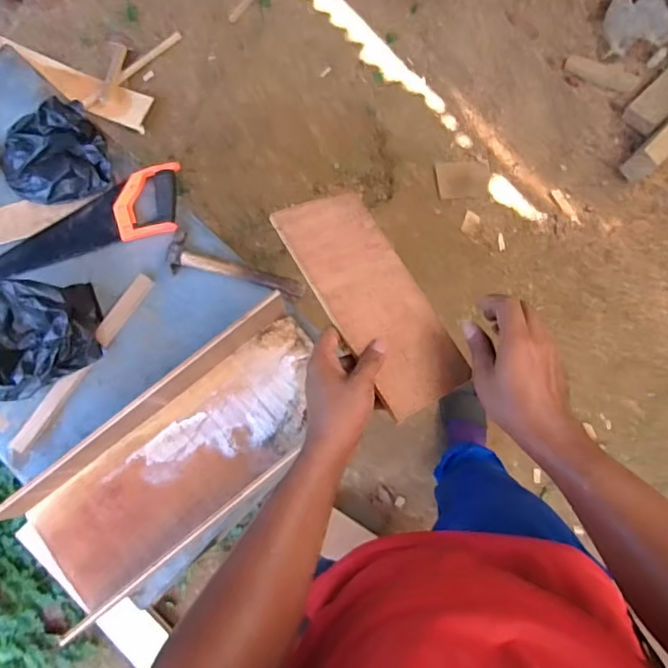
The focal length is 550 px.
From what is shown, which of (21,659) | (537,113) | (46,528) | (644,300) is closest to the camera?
(46,528)

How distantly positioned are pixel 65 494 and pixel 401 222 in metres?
1.107

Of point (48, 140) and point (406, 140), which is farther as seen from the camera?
point (406, 140)

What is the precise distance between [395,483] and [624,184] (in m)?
1.083

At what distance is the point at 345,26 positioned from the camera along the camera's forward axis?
5.561ft

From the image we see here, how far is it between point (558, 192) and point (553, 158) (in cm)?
15.6

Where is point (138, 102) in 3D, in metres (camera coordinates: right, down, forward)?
(-0.581, -0.688, 1.628)

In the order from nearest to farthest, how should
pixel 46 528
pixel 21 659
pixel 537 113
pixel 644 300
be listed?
pixel 46 528
pixel 21 659
pixel 644 300
pixel 537 113

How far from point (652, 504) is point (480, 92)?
1.527 m

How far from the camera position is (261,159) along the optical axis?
163.7 cm

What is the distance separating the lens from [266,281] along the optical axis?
37.04 inches

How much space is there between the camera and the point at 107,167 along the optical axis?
962mm

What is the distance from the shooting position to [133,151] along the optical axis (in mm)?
1643

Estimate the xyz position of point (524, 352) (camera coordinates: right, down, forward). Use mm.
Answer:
(173, 16, 497)

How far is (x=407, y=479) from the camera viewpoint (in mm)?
1489

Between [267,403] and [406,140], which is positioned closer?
[267,403]

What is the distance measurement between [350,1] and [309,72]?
0.283 meters

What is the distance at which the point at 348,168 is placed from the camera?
1637 mm

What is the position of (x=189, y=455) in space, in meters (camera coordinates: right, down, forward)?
(-0.235, 0.199, 0.891)

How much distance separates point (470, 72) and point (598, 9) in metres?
0.454

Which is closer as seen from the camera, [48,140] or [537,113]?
[48,140]

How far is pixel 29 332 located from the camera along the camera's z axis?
0.899 m

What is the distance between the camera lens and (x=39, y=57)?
170.9 cm
